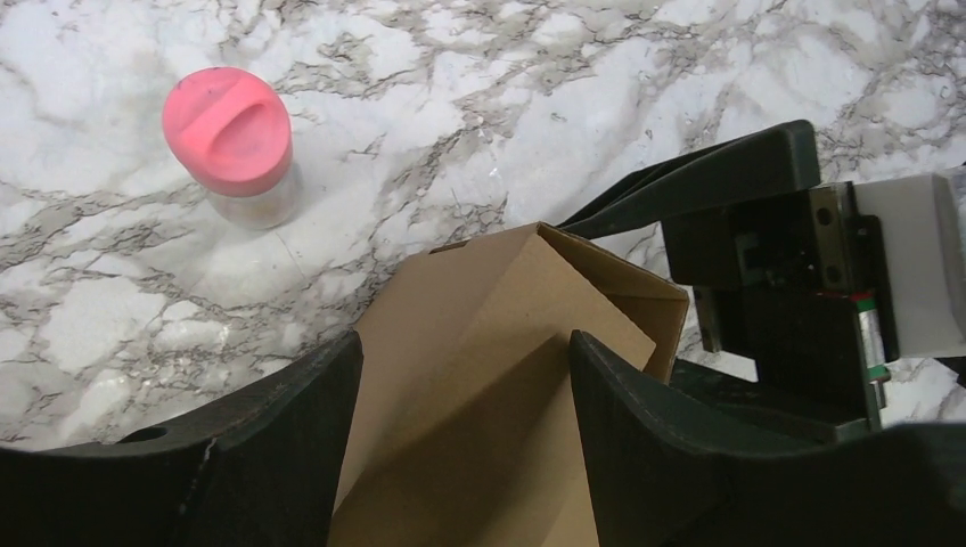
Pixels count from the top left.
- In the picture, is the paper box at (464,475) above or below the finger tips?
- Below.
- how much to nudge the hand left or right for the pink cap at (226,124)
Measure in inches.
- Left: 3.2 inches.
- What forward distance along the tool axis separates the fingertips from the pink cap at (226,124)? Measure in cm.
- 6.8 centimeters.
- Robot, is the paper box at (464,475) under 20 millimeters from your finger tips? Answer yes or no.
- No.
